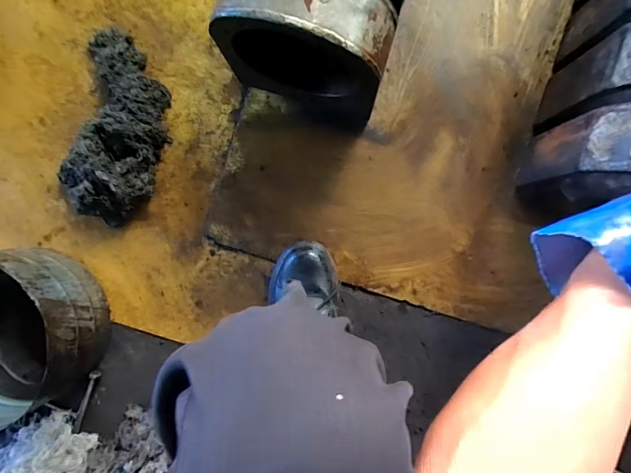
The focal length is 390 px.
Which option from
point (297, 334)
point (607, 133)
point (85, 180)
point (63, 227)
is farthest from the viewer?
point (63, 227)

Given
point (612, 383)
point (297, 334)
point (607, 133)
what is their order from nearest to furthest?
1. point (297, 334)
2. point (612, 383)
3. point (607, 133)

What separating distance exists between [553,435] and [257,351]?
0.183 m

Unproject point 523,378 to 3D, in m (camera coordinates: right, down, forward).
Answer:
(0.129, 0.088, 0.241)

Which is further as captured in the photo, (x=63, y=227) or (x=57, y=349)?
(x=63, y=227)

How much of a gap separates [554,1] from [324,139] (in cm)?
43.6

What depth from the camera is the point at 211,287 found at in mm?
665

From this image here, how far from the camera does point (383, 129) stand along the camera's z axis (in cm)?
64.5

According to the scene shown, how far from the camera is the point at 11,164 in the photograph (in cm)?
69.6

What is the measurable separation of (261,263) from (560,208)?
19.29 inches

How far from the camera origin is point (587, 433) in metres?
0.234

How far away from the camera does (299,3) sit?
1.348 ft

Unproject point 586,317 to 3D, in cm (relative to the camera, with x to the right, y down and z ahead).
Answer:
(18.5, 5.5, 26.6)

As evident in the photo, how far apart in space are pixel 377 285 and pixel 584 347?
400 millimetres

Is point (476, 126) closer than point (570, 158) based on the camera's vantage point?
No

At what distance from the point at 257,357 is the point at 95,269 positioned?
0.608m

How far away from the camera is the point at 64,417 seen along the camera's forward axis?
25.07 inches

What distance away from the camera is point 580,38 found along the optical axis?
0.573 m

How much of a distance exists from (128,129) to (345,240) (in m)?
0.397

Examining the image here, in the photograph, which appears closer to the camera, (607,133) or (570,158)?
(607,133)

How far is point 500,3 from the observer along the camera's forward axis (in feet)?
2.096

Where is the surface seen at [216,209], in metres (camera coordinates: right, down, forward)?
(-0.168, -0.046, 0.662)

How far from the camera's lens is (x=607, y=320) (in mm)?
263
